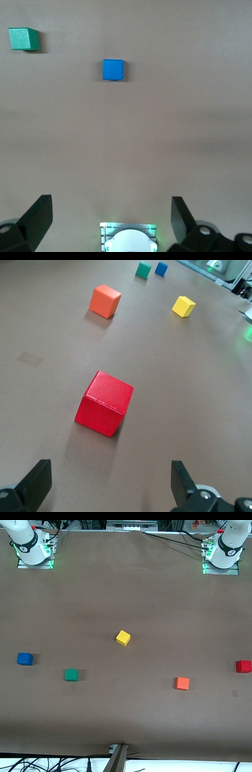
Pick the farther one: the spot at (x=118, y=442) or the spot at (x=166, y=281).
The spot at (x=166, y=281).
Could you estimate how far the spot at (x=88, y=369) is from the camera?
318 mm.
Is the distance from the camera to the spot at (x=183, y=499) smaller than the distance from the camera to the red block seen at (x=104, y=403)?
Yes.
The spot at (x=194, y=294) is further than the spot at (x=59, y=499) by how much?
856 mm.
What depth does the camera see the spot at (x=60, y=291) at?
467 mm.
